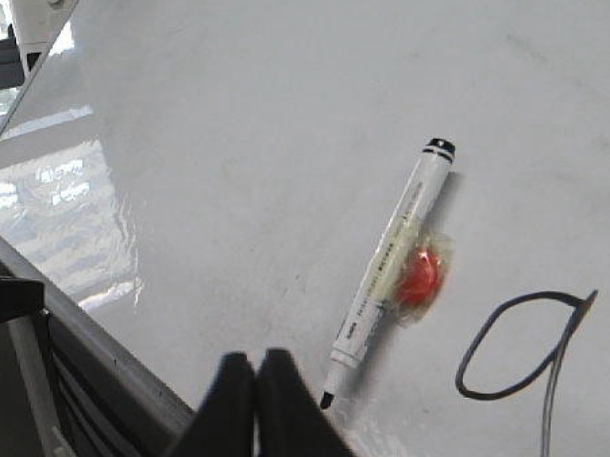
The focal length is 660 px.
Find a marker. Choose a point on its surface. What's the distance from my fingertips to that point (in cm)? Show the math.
Where the fingertips would meet: at (260, 397), depth ≈ 11.7 cm
Marker: at (383, 271), depth ≈ 30.9 cm
Ahead = object depth - fingertip depth = 30.9 - 11.7 = 19.2 cm
Right of the fingertips ≈ 5.9 cm
Down from the fingertips ≈ -0.7 cm
Distance = √(ahead² + right² + down²) = √(19.2² + 5.9² + (-0.7)²) = 20.1 cm
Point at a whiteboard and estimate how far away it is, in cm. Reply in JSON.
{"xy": [201, 161], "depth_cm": 51.0}
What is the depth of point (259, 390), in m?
0.096
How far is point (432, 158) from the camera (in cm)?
31.6
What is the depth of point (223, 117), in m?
0.516
